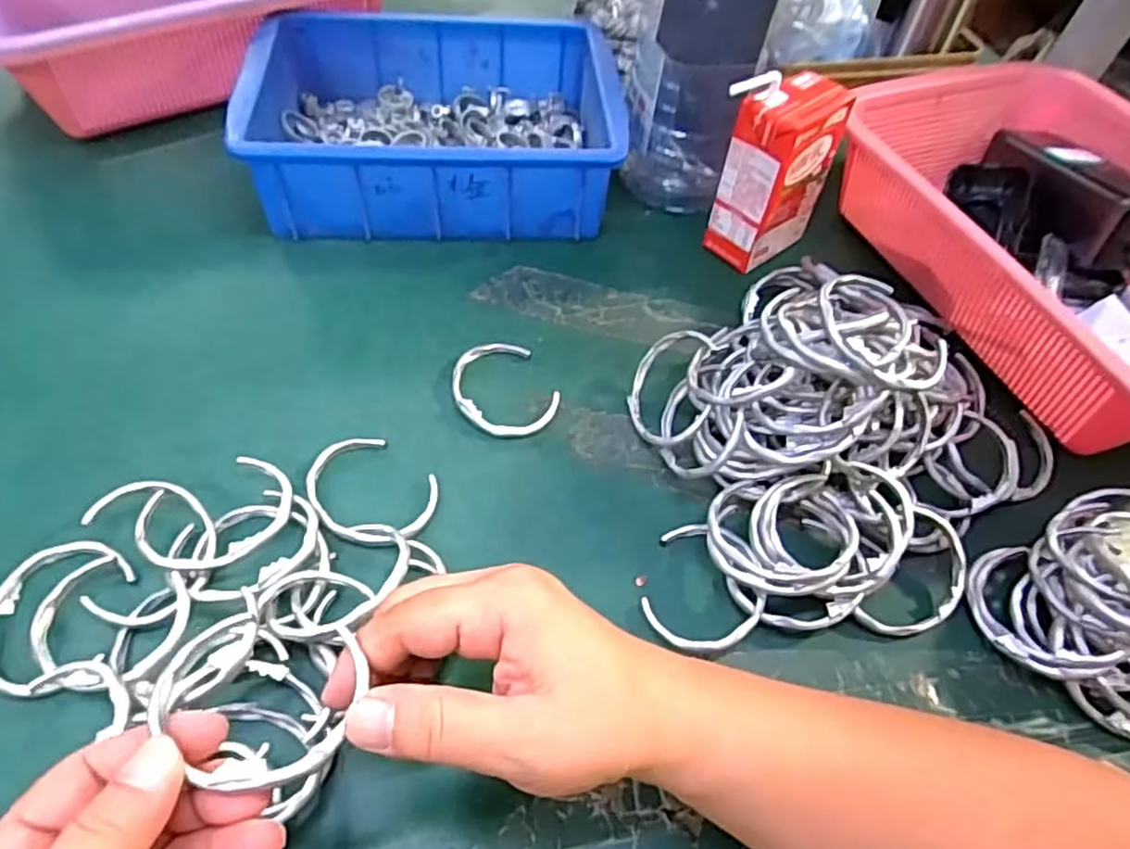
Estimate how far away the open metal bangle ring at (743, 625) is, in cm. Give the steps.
Edges: (664, 534), (751, 632)
Physical size: about 6.2 cm
Size in the image = sqrt((751 - 664)^2 + (632 - 534)^2) = 131 px
Focal length: about 700 px
Depth = focal length * physical size / size in the image = 700 * 6.2 / 131 = 33.1 cm
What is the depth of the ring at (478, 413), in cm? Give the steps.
Edges: (451, 393), (560, 393)
Physical size: about 6.3 cm
Size in the image = 560 - 451 = 109 px
Depth = focal length * physical size / size in the image = 700 * 6.3 / 109 = 40.5 cm
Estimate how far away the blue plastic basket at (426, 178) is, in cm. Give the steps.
Edges: (225, 125), (629, 127)
Physical size: about 28.7 cm
Size in the image = sqrt((629 - 225)^2 + (127 - 125)^2) = 404 px
Depth = focal length * physical size / size in the image = 700 * 28.7 / 404 = 49.7 cm
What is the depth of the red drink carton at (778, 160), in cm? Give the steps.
Edges: (800, 71), (741, 273)
Physical size: about 13.8 cm
Size in the image = sqrt((800 - 741)^2 + (273 - 71)^2) = 210 px
Depth = focal length * physical size / size in the image = 700 * 13.8 / 210 = 46.0 cm
